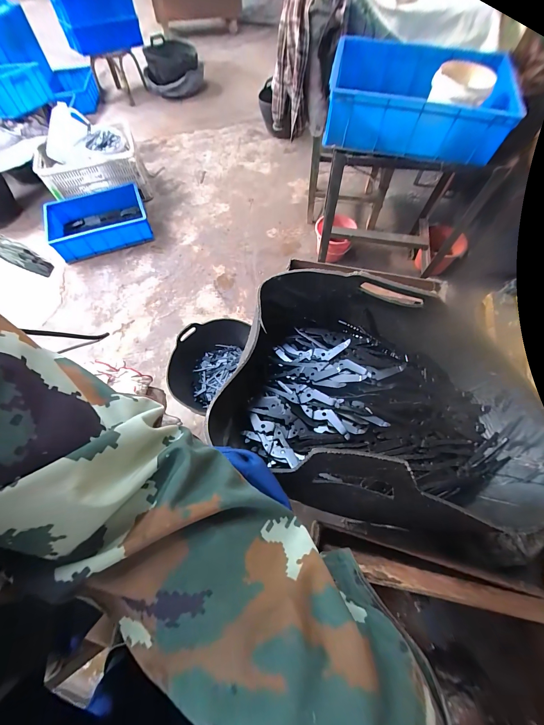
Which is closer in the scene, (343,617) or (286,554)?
(343,617)

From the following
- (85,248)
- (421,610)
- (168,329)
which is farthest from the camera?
(85,248)

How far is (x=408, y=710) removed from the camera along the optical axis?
0.129 m

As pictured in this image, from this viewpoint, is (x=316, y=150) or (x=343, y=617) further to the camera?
(x=316, y=150)

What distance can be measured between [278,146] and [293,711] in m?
2.470

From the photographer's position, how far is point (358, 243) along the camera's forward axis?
1.446m

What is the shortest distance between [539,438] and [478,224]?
133.4cm

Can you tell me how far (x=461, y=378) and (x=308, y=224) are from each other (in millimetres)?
1506

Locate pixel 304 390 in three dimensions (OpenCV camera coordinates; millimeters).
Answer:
(53, 45, 452)

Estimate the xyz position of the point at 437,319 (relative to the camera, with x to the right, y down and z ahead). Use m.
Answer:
(0.248, -0.064, 0.419)

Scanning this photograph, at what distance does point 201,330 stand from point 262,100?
1.979m

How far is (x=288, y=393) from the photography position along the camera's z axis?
44.9 centimetres

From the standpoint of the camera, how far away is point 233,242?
5.555 ft

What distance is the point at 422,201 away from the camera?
5.773 ft

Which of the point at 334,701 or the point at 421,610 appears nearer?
the point at 334,701

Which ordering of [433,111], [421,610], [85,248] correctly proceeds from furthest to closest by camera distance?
[85,248], [433,111], [421,610]

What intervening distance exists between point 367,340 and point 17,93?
266.0cm

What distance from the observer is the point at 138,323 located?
1.466m

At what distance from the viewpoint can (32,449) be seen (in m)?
0.126

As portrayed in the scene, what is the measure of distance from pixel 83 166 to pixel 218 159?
2.889 ft

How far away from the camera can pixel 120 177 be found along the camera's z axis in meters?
1.751

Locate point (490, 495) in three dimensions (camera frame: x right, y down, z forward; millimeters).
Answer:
(297, 180, 379)

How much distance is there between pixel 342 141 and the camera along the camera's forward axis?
0.834 metres
